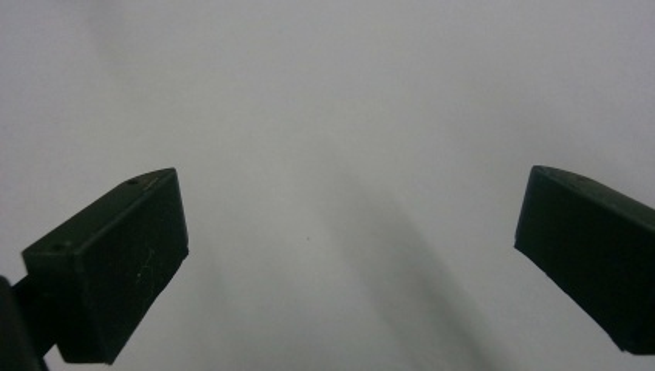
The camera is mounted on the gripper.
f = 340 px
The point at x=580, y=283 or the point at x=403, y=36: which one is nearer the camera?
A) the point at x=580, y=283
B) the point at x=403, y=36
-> A
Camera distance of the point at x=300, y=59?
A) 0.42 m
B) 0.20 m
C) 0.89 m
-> B
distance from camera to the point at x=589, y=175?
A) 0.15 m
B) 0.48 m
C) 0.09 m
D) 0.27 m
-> A
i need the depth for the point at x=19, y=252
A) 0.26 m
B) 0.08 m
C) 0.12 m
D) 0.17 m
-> D
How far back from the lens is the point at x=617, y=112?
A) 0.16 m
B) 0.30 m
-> A
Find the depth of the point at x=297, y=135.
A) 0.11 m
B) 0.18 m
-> B
